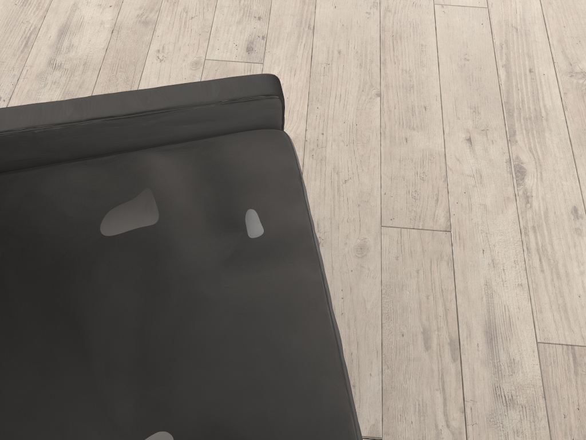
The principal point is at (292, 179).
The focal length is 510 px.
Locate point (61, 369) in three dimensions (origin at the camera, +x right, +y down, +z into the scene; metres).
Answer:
(-0.40, 0.33, 0.88)

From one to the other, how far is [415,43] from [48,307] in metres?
1.56

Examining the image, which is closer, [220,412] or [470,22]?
[220,412]

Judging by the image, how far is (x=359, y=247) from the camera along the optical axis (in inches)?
60.7

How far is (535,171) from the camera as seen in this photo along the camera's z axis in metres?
1.68

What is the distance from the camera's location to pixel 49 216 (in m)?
1.02

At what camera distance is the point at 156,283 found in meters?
0.95

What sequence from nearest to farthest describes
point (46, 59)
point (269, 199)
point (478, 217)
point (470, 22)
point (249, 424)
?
1. point (249, 424)
2. point (269, 199)
3. point (478, 217)
4. point (46, 59)
5. point (470, 22)

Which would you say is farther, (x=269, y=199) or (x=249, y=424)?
(x=269, y=199)

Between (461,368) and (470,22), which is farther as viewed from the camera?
(470,22)

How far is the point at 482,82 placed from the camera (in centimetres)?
185

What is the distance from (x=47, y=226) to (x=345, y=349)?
32.9 inches

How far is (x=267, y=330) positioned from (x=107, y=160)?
1.71 ft

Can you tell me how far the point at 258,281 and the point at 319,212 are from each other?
0.67 metres

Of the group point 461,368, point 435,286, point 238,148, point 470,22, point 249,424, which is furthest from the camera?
point 470,22

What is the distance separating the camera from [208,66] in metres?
1.86

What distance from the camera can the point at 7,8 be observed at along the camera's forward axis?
1984 millimetres

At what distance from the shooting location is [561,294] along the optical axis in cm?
148

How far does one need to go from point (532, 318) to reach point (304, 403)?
2.92ft

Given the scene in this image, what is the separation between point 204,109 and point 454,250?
35.6 inches

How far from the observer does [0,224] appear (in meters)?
1.03

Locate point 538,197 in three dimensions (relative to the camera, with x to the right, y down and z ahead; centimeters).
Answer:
(79, 6, 163)

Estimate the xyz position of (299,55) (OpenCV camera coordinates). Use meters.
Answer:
(0.02, -0.46, 1.90)
